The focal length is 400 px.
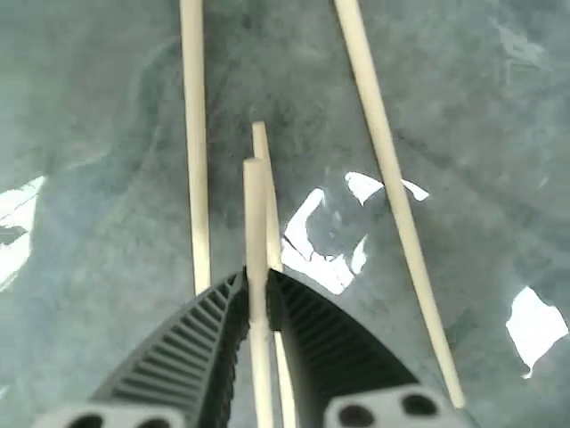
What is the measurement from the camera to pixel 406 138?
14.3 cm

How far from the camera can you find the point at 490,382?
195mm

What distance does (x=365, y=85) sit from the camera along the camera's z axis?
0.136 metres

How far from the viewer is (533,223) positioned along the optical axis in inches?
5.89

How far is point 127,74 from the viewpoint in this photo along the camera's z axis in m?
0.134

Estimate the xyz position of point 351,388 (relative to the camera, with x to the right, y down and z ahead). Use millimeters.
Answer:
(15, 35, 81)

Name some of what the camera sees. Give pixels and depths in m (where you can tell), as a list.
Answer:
- desk (107, 134)
- single chopstick (255, 223): 0.122 m

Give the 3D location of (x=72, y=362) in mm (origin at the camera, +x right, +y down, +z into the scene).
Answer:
(-88, 65, 173)

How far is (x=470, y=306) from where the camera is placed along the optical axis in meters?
0.169

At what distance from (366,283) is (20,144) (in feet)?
0.452

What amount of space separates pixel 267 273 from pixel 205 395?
5.2cm

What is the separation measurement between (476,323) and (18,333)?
19.1cm

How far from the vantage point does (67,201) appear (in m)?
0.150

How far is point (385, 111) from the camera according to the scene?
0.140 meters

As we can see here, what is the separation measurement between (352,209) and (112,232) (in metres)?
0.093

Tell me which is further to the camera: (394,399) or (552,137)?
(552,137)

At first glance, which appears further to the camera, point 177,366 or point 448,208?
point 448,208
